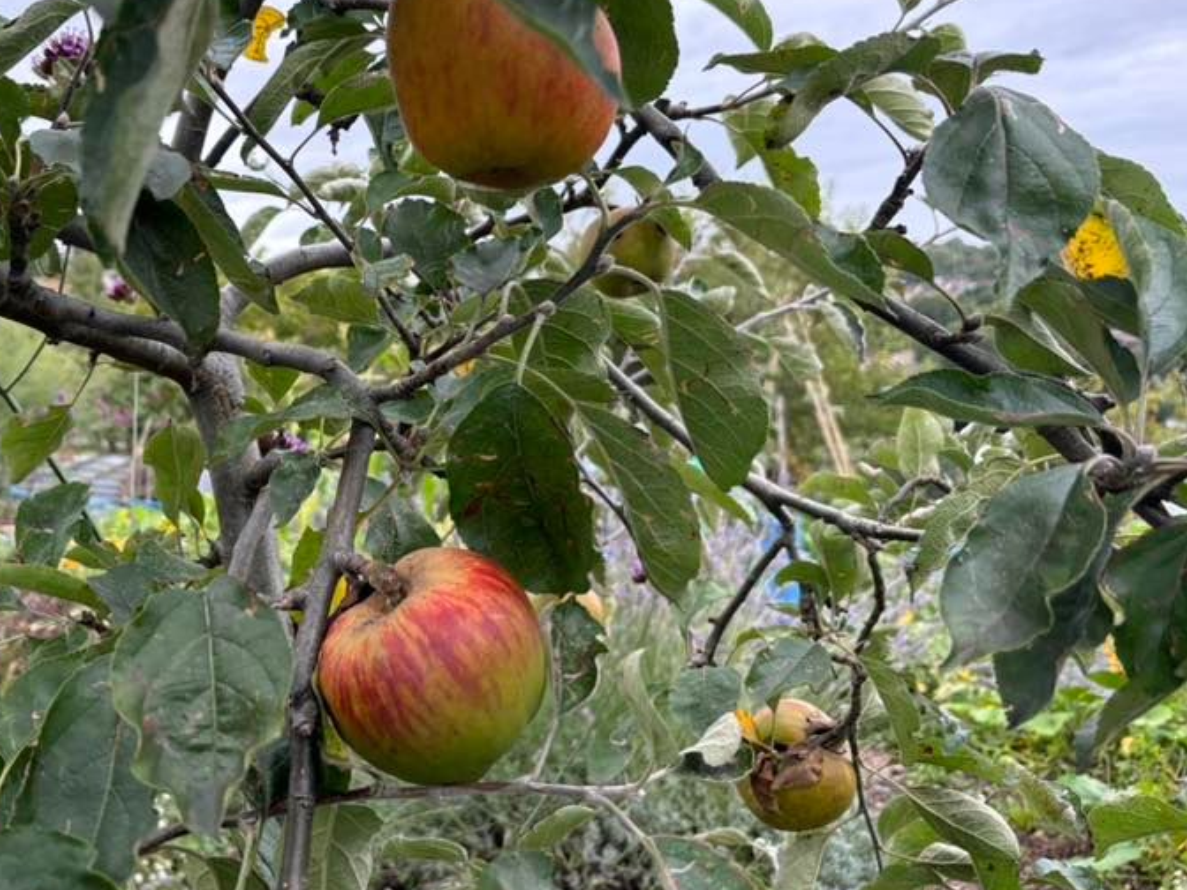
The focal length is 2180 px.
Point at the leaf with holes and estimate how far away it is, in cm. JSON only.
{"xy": [202, 693], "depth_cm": 55.7}
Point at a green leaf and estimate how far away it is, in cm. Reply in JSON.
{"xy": [159, 52], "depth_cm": 47.9}
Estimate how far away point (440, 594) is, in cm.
60.5
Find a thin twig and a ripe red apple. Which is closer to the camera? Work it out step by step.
Thin twig: at (756, 482), depth ≈ 83.1 cm
Ripe red apple: at (490, 82), depth ≈ 58.7 cm
Comparison: 58.7 < 83.1
Closer: ripe red apple
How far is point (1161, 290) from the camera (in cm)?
61.8
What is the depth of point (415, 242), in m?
0.691
